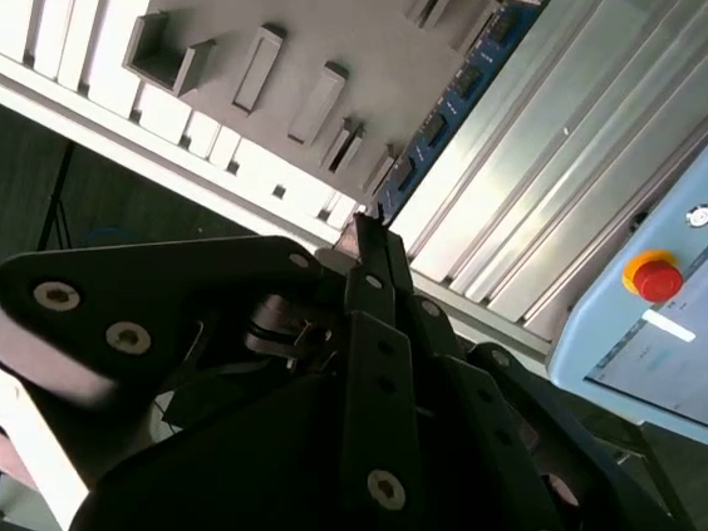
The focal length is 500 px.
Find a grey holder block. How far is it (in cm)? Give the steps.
Location: (266, 45)
Edges: (238, 107), (274, 27)
Apparent span = √((274 − 238)² + (107 − 27)²) = 88 px
Real span ≈ 5.6 cm
Depth = focal length × real span / apparent span = 500 × 5.6 / 88 = 31.8 cm
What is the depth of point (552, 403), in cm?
11.6
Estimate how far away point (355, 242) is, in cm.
14.8
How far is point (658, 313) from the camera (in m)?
0.382
